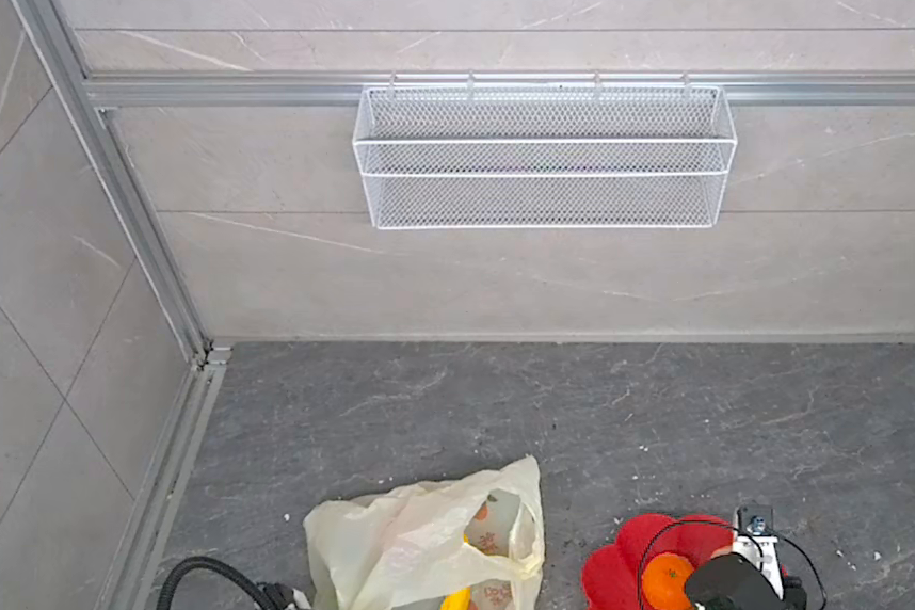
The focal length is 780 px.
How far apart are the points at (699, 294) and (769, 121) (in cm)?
29.2
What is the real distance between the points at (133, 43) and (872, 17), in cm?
85.1
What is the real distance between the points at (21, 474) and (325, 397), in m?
0.404
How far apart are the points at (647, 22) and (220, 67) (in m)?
0.503
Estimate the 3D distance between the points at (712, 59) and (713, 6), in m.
0.062
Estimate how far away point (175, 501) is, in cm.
106.2
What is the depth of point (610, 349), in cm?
122.3
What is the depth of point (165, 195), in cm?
106.6
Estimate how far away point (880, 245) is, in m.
1.129
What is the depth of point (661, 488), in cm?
106.1
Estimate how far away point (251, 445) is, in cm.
110.8
